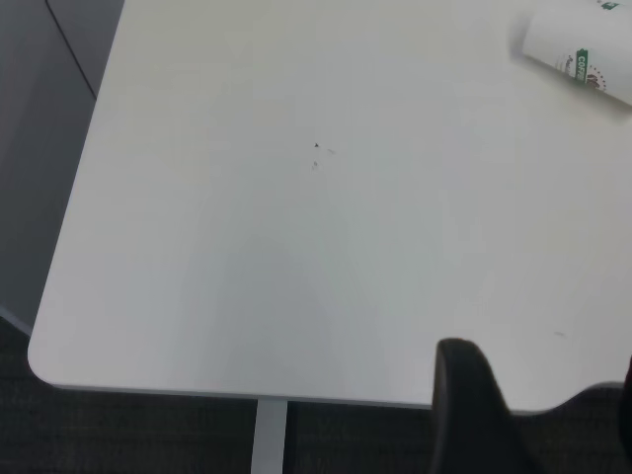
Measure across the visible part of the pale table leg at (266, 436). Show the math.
Physical size: about 6.4 cm
Opposite edges: (254, 435), (284, 438)
Apparent size = sqrt((284 - 254)^2 + (438 - 435)^2) = 30 px
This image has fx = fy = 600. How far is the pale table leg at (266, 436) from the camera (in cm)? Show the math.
Distance = focal length * physical size / apparent size = 600 * 6.4 / 30 = 128.0 cm
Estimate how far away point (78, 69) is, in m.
1.252
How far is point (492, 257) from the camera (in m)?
0.518
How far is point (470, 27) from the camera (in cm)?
63.5
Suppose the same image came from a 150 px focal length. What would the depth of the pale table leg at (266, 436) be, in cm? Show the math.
Distance = focal length * physical size / apparent size = 150 * 6.4 / 30 = 32.0 cm
